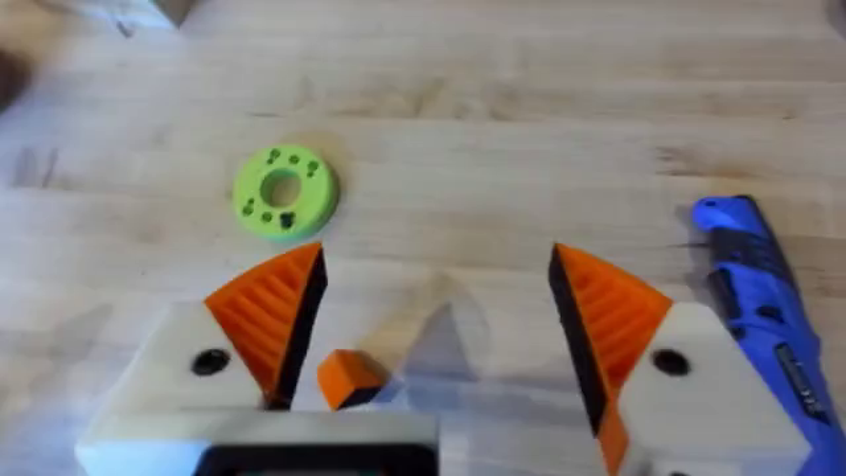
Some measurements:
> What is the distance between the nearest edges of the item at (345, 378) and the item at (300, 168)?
9.9 cm.
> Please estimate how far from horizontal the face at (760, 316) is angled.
18°.
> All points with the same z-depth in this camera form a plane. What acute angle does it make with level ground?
18°.
